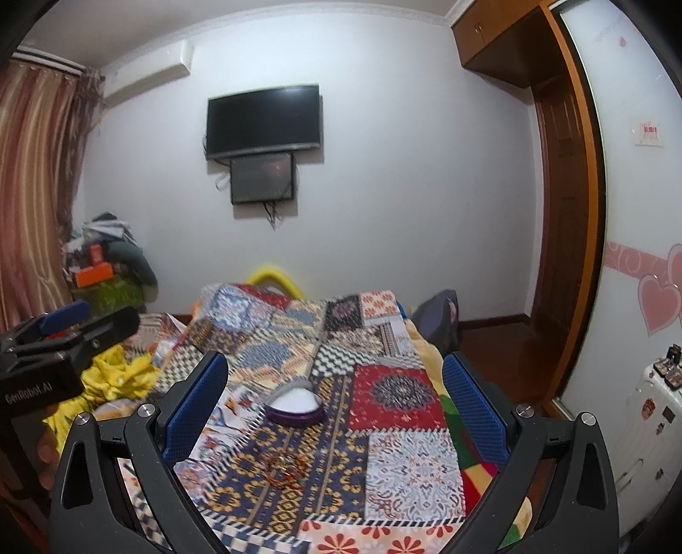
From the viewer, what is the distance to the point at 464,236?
1627 millimetres

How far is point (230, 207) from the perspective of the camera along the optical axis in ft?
5.019

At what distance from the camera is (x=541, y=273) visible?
5.167 feet

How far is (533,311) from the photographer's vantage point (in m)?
1.680

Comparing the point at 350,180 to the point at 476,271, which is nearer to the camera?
the point at 350,180

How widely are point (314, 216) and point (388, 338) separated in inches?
40.27

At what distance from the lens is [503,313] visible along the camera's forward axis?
181.3 cm

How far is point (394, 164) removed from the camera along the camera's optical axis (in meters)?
1.492

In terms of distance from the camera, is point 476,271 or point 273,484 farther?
point 476,271

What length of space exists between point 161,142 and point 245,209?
856mm

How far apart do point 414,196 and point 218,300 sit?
129.8 cm

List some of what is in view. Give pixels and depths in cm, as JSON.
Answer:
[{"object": "patterned bedspread", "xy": [324, 384], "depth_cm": 48.3}]

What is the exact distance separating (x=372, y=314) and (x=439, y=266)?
995 mm

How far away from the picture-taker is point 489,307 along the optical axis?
1789 mm

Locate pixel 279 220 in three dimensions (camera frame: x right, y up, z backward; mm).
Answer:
(-325, 373, -1567)

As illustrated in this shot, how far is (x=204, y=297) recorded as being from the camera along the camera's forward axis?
885mm

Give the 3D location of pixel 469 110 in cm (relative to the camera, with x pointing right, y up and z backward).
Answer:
(96.6, 120.9, -137.9)

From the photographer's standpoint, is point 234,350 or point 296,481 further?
point 234,350
